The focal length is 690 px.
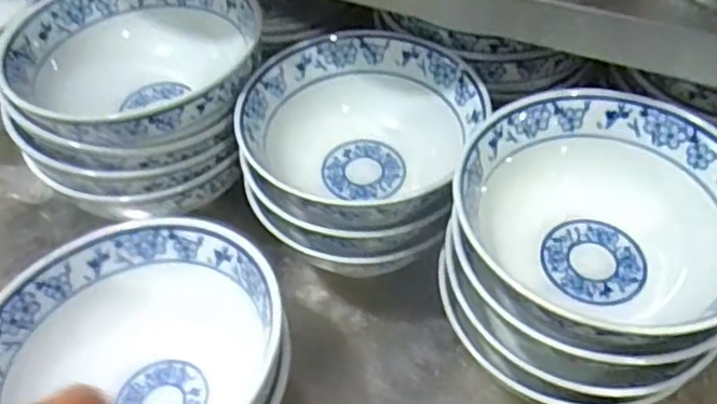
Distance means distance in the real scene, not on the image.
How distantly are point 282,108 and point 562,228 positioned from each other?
241 millimetres

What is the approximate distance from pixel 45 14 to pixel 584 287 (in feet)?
1.63

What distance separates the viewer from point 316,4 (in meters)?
0.67

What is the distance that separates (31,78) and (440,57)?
0.34 metres

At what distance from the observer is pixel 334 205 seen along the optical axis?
0.49 m

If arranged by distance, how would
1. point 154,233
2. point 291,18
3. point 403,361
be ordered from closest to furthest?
point 154,233 → point 403,361 → point 291,18

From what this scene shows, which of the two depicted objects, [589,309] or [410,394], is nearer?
[589,309]

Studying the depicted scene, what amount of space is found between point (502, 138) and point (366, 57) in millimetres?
165

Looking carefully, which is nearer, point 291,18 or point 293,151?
point 293,151

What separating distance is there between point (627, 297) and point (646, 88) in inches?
8.37

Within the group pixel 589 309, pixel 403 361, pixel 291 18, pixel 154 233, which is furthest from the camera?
pixel 291 18

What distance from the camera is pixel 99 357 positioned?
0.53 meters

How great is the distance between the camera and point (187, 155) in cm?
55.8

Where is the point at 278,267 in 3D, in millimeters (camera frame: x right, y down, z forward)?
(-75, 61, 644)

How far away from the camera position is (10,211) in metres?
0.70

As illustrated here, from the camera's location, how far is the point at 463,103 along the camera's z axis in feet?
1.83

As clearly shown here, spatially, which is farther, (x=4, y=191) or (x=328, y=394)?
(x=4, y=191)

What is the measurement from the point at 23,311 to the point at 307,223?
0.697ft

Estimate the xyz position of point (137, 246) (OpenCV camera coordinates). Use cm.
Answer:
(-16.9, 3.4, 53.2)

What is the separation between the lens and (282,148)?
22.09 inches

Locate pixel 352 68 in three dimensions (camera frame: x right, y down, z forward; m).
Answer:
(-0.005, -0.115, 0.597)

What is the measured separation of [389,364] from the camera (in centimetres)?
59.0

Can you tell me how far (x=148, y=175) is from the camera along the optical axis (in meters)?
0.55
